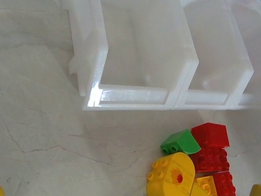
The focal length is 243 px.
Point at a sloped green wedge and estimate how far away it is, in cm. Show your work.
Position in the image: (180, 142)
Opposite edges: (162, 151), (195, 139)
Apparent span = sqrt((195 - 162)^2 + (151 - 139)^2) = 35 px
Real span ≈ 4.4 cm
Distance from the camera = focal length * real span / apparent span = 243 * 4.4 / 35 = 30.5 cm
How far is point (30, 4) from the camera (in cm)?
28.4
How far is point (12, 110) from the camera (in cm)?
23.3
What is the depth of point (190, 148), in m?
0.298
